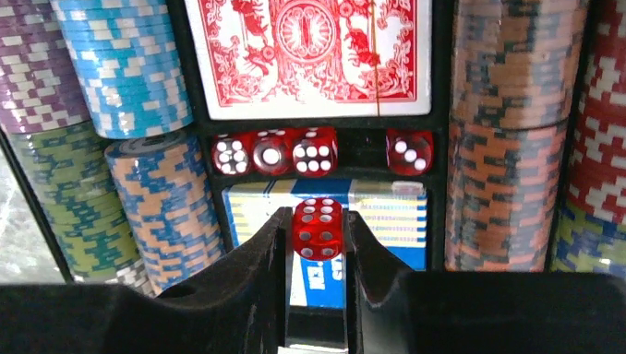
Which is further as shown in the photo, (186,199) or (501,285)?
(186,199)

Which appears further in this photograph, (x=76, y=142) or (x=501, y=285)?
(x=76, y=142)

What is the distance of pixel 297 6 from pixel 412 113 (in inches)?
2.27

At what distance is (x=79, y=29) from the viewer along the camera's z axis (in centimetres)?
14.0

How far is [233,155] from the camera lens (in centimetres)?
17.2

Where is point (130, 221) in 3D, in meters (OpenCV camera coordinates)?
(-0.080, 0.020, 0.181)

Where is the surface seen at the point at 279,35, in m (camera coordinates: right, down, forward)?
(-0.012, -0.052, 0.148)

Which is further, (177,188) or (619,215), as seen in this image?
(177,188)

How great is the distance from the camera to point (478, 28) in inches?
4.59

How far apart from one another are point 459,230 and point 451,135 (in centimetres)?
3.7

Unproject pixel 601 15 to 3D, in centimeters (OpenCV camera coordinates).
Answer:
(8.9, -5.0, 11.6)

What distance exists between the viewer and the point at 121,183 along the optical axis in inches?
6.64

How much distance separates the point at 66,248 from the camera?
0.194 metres

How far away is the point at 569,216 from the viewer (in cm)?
14.6

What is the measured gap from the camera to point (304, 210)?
0.500 feet

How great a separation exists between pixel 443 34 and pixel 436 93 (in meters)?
0.021

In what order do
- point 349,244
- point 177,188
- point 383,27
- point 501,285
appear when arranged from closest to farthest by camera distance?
point 501,285 → point 349,244 → point 383,27 → point 177,188

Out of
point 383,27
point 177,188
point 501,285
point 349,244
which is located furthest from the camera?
point 177,188

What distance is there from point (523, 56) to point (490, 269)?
0.079m

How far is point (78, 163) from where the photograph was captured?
0.579 ft

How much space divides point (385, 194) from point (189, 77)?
0.305 ft

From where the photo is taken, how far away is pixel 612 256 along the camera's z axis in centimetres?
13.6

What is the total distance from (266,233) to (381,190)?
2.63 inches
